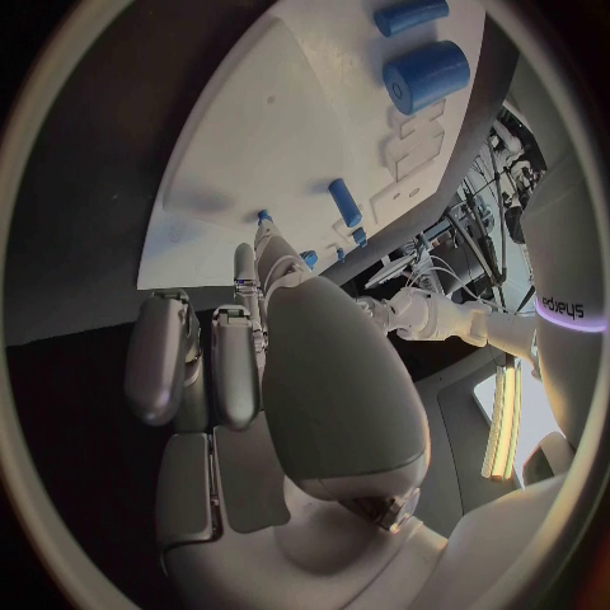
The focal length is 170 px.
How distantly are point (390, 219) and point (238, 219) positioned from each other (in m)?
0.31

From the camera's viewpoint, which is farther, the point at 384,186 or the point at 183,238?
the point at 384,186

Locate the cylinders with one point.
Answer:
(427, 75)

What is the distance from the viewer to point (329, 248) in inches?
12.54

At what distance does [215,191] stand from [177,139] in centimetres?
4.1

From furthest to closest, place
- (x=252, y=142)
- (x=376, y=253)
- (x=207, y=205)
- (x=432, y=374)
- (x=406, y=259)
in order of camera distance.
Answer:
(x=432, y=374)
(x=406, y=259)
(x=376, y=253)
(x=207, y=205)
(x=252, y=142)

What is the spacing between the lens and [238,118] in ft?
0.23

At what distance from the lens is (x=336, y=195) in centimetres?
14.2

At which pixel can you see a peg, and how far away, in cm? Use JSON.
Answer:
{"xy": [343, 200], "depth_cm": 13.9}

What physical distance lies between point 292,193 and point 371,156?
0.09 meters

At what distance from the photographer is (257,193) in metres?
0.13

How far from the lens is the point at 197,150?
71 millimetres

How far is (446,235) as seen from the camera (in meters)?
1.14

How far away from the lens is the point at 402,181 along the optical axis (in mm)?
191

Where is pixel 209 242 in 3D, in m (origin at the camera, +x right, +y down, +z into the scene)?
(-0.094, -0.052, 0.157)

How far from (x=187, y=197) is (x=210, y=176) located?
2.1 centimetres

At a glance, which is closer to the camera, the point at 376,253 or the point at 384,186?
the point at 384,186

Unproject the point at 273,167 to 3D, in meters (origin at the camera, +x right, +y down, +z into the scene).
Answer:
(-0.020, -0.083, 0.112)

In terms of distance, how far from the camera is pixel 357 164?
0.15 meters
